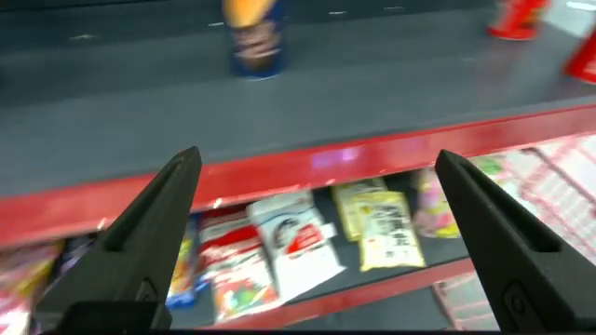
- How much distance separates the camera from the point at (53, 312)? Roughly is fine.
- ~6 centimeters
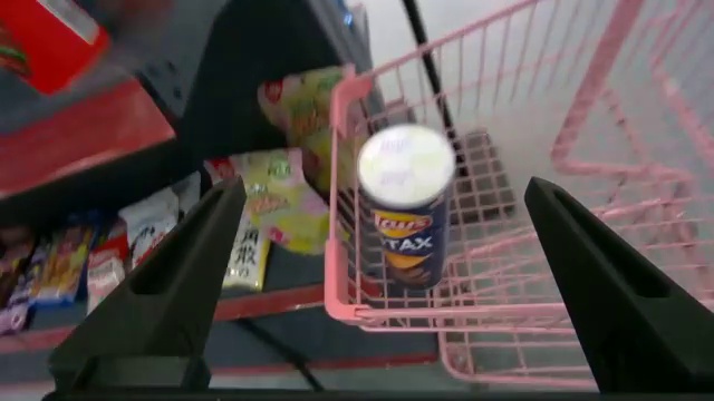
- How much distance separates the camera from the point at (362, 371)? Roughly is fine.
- ~94 centimeters
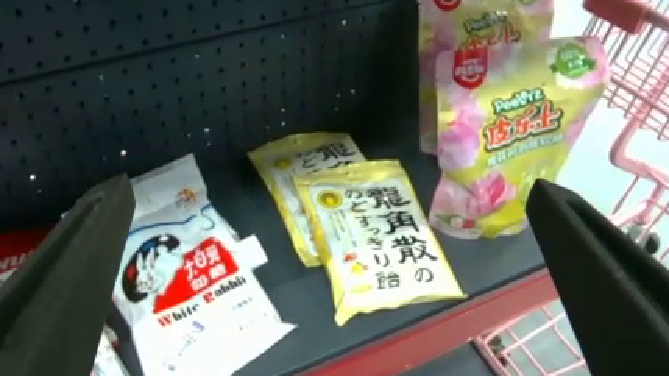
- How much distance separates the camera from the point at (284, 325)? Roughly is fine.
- ~47 centimeters
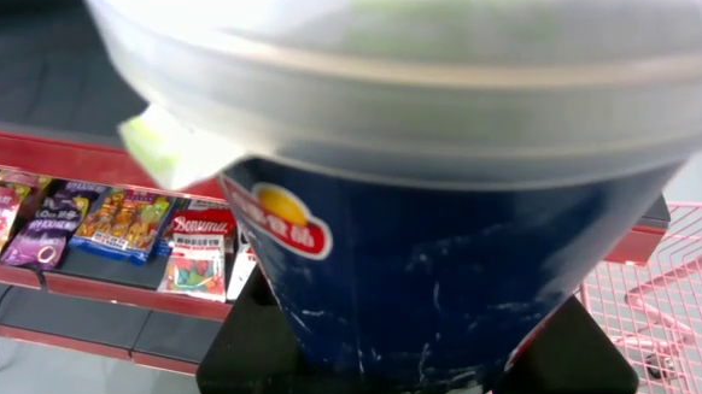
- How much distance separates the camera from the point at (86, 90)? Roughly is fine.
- ~43 centimeters
